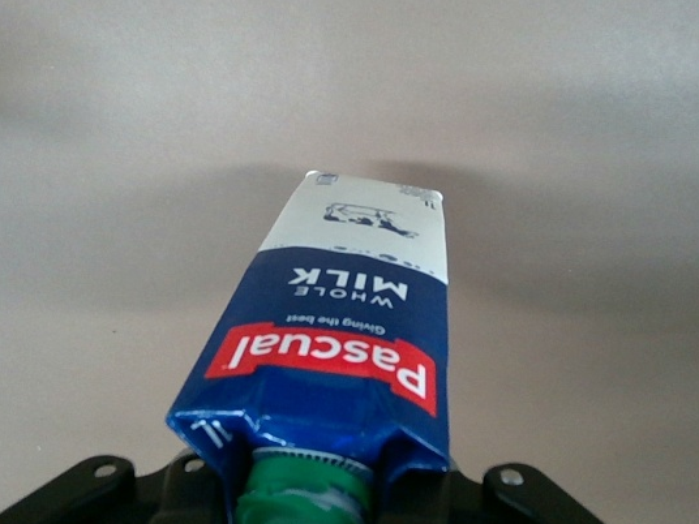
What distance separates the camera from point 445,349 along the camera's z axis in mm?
131

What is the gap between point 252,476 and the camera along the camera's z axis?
0.107 m

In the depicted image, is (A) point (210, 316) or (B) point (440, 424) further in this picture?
(A) point (210, 316)

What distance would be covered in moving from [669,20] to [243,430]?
1.222 ft

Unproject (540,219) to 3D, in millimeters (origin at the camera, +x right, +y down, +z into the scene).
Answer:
(142, -31, 372)

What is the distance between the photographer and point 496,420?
1.412ft

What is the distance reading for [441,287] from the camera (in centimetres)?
15.2

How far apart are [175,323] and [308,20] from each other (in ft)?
0.846

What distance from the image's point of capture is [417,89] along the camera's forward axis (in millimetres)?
347

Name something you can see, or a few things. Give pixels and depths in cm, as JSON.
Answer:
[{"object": "milk", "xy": [346, 313], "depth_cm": 12.7}]

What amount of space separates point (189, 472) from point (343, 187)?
123 millimetres

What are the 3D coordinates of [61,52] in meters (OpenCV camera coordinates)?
(-0.204, -0.148, 0.355)

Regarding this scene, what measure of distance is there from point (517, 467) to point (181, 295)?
0.352 metres

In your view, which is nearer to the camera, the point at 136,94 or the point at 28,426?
the point at 136,94

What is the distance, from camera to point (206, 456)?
107 millimetres

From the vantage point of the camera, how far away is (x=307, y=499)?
98mm

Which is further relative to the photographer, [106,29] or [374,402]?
[106,29]

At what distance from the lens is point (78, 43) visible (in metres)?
0.353
